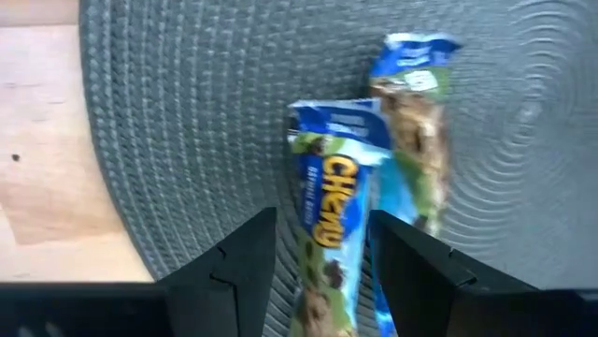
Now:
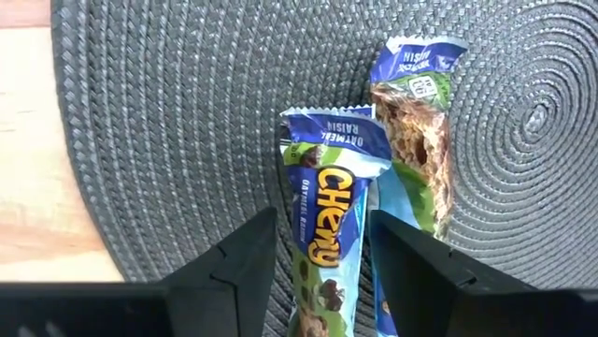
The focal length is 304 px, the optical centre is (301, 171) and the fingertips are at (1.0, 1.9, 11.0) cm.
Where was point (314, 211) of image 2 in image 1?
[319, 195]
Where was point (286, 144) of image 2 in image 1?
[294, 134]
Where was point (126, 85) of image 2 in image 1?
[146, 78]
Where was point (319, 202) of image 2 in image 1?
[324, 187]
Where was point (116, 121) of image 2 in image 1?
[136, 111]
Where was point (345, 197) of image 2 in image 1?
[349, 183]
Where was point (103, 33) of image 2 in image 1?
[125, 29]
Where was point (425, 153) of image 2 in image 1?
[423, 143]
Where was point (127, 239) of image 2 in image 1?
[145, 221]
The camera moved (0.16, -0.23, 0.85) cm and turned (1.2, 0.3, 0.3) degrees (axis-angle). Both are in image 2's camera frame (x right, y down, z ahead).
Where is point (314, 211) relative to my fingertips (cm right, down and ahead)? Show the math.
Same point in image 1: (319, 195)
Lens distortion: small
Without the rotation = (319, 195) rotated by (-1.2, -0.3, -0.3) degrees = (318, 201)
Disparity in y = 201 − 211 = -10 px
Pixels from centre = 201 − 171 = 30 px
Depth = (focal length × move down − pixels from centre × move ahead) / disparity = (304 × (-0.23) − 30 × 0.85) / (-10) = (-69.92 − 25.5) / (-10) = -95.42 / (-10) = 9.5 cm
Right of the camera = (x − centre x) × depth / focal length = (314 − 301) × 9.5 / 304 = 0.4 cm
Down from the camera = (y − centre y) × depth / focal length = (211 − 171) × 9.5 / 304 = 1.2 cm
Offset = (right, down, depth) − fingertips = (0.4, 1.2, 9.5) − (1.0, 1.9, 11.0) = (-0.6, -0.7, -1.5) cm
Between the fingers? maybe
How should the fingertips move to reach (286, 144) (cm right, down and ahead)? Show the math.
Same point in image 1: (294, 134)
Lens distortion: small
Without the rotation = (294, 134) rotated by (-1.2, -0.3, -0.3) degrees = (292, 140)
Disparity in x = 292 − 286 = 6 px, too small to triangulate
Estimated depth ≈ 9.7 cm
Right of the camera = (x − centre x) × depth / focal length = (286 − 301) × 9.7 / 304 = -0.5 cm
Down from the camera = (y − centre y) × depth / focal length = (144 − 171) × 9.7 / 304 = -0.9 cm
Offset = (right, down, depth) − fingertips = (-0.5, -0.9, 9.7) − (1.0, 1.9, 11.0) = (-1.5, -2.8, -1.3) cm
Between the fingers? no
